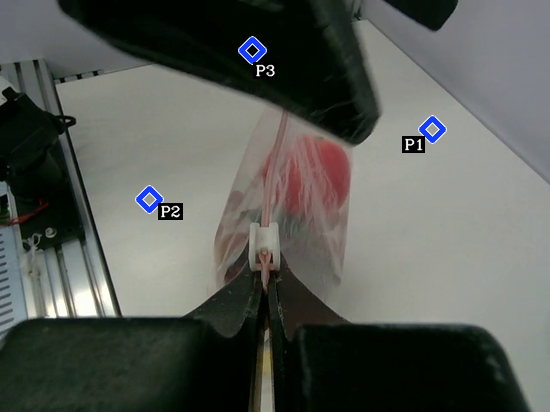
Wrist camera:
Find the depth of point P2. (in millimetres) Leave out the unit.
486
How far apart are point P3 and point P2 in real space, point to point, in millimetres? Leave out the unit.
447
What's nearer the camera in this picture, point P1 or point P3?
point P3
